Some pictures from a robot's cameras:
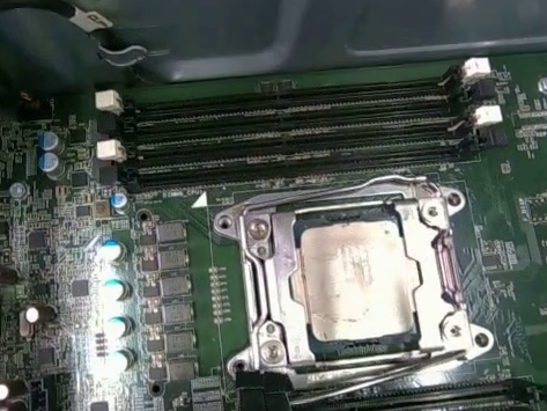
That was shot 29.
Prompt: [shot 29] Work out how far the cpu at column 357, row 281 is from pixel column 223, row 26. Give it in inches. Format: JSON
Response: {"estimate_in": 4.3}

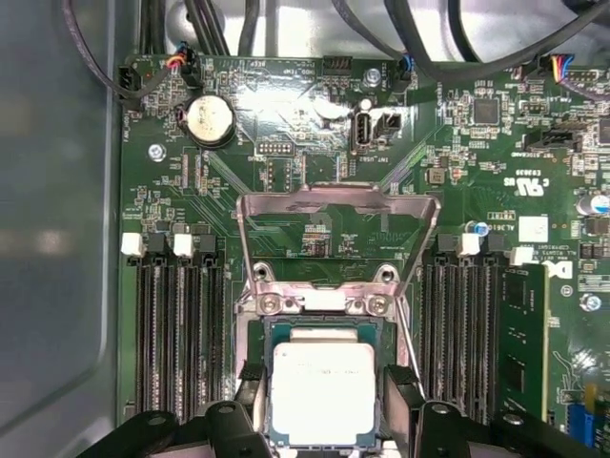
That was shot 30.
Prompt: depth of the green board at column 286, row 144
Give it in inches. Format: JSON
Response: {"estimate_in": 6.6}

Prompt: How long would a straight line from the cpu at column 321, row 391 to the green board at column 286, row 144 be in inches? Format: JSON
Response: {"estimate_in": 4.3}

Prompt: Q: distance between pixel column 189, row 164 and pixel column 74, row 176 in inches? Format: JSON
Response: {"estimate_in": 1.8}

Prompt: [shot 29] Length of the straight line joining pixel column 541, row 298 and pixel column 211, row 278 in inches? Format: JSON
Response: {"estimate_in": 5.3}

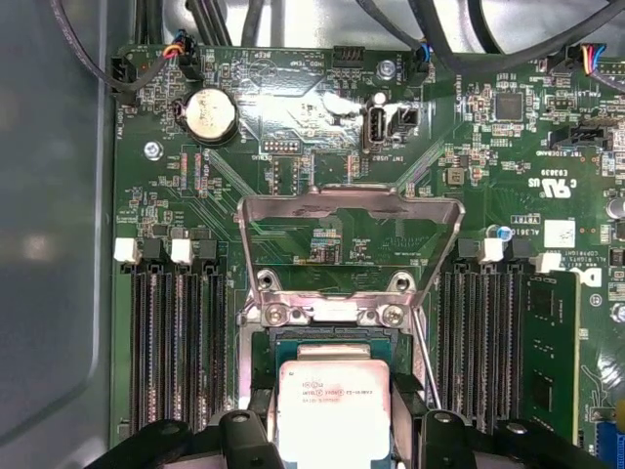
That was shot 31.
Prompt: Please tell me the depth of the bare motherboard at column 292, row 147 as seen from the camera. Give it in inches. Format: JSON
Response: {"estimate_in": 6.3}

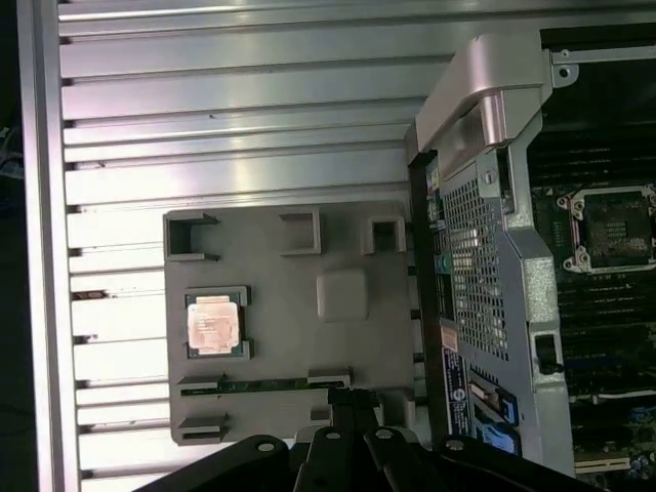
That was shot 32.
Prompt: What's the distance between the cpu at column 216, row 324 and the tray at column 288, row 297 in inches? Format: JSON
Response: {"estimate_in": 2.6}

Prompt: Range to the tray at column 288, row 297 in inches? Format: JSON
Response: {"estimate_in": 14.3}

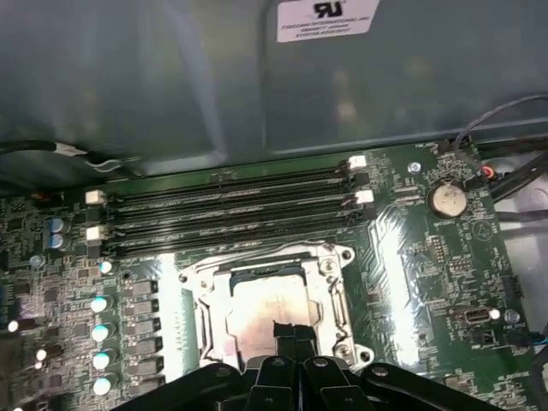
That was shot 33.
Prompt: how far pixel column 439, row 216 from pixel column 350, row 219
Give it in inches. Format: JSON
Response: {"estimate_in": 2.2}

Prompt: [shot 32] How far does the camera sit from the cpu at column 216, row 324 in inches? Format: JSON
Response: {"estimate_in": 13.6}

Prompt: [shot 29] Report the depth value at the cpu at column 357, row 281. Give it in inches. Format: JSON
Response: {"estimate_in": 7.0}

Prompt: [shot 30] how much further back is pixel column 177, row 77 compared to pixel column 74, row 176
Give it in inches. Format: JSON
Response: {"estimate_in": 1.2}

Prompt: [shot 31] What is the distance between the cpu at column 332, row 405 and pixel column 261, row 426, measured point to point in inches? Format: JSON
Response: {"estimate_in": 2.1}

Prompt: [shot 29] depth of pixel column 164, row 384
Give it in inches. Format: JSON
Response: {"estimate_in": 6.7}

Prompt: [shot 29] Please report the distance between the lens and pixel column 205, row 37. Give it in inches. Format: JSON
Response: {"estimate_in": 6.9}

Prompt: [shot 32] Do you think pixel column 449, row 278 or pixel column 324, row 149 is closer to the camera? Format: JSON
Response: {"estimate": "pixel column 449, row 278"}

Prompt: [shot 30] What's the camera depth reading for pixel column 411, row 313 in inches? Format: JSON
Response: {"estimate_in": 6.6}

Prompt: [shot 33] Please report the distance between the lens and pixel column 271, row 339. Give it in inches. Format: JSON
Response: {"estimate_in": 7.1}

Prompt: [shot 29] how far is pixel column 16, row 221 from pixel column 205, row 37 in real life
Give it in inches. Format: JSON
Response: {"estimate_in": 4.2}

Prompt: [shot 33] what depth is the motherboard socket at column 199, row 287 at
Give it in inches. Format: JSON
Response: {"estimate_in": 7.5}

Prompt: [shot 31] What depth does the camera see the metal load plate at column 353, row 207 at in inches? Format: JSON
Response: {"estimate_in": 6.2}

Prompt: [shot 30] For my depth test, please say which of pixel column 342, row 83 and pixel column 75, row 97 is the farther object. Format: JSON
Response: {"estimate": "pixel column 342, row 83"}

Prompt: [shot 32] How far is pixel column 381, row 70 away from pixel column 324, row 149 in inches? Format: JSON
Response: {"estimate_in": 3.6}

